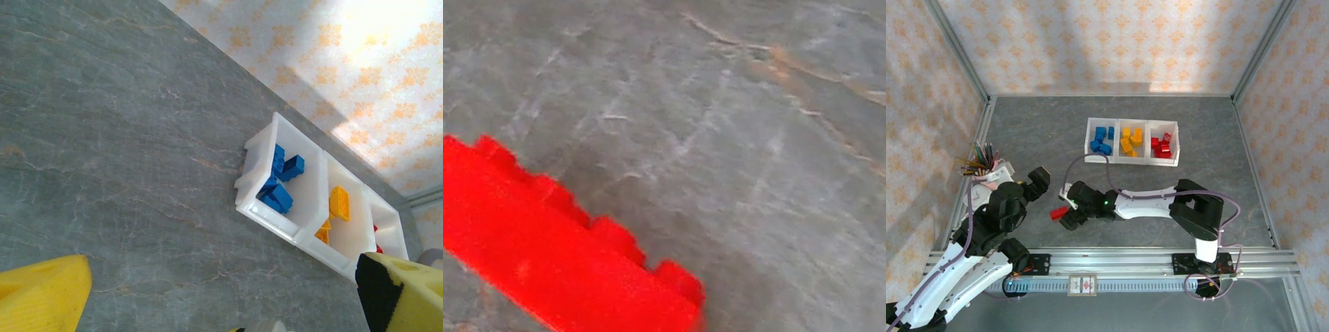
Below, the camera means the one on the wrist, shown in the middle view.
In this image, the depth of the long red plastic brick at (549, 264) is roughly 114 mm.
The Euclidean distance from pixel (866, 326) to the long red plastic brick at (549, 264) measures 71 mm.
The Euclidean distance from pixel (636, 227) to pixel (579, 170) measures 21 mm.
The estimated depth of pixel (762, 170) from the camera is 148 mm.
From the viewpoint of this photo, pixel (591, 101) is 160 mm away.
